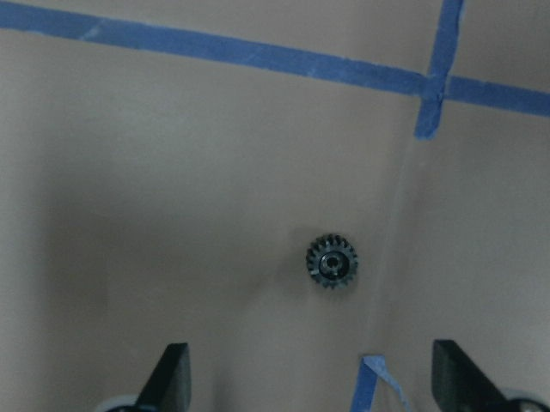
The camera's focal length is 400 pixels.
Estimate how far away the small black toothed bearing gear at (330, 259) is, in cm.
16.9
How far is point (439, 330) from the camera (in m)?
0.188
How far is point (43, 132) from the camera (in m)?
0.161
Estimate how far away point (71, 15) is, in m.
0.154
